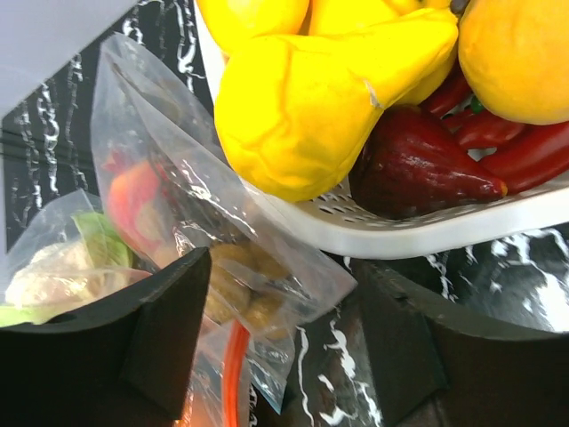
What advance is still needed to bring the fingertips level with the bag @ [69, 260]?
approximately 4.3 cm
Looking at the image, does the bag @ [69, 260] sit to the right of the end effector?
no
